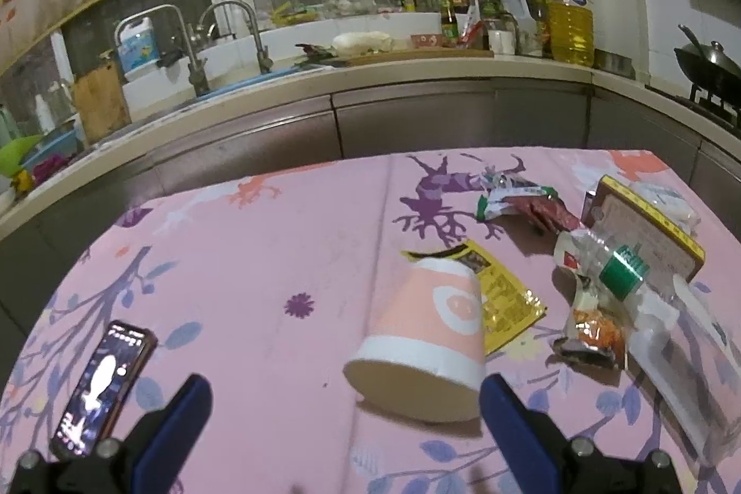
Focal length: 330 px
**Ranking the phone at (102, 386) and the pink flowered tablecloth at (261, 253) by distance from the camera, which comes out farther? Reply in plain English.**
In this photo, of the phone at (102, 386) and the pink flowered tablecloth at (261, 253), the more distant one is the pink flowered tablecloth.

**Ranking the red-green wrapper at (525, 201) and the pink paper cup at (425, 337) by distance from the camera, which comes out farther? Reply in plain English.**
In this photo, of the red-green wrapper at (525, 201) and the pink paper cup at (425, 337), the more distant one is the red-green wrapper.

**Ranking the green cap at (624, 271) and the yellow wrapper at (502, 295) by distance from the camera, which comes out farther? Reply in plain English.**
In this photo, of the green cap at (624, 271) and the yellow wrapper at (502, 295), the more distant one is the yellow wrapper.

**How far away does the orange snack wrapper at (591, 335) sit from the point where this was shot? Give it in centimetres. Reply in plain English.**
The orange snack wrapper at (591, 335) sits 16.7 centimetres from the camera.

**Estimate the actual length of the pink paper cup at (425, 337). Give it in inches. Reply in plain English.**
The span of the pink paper cup at (425, 337) along its longest direction is 3.8 inches.

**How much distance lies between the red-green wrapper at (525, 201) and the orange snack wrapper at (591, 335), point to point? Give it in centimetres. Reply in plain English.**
Measured point to point, the red-green wrapper at (525, 201) and the orange snack wrapper at (591, 335) are 13.2 centimetres apart.

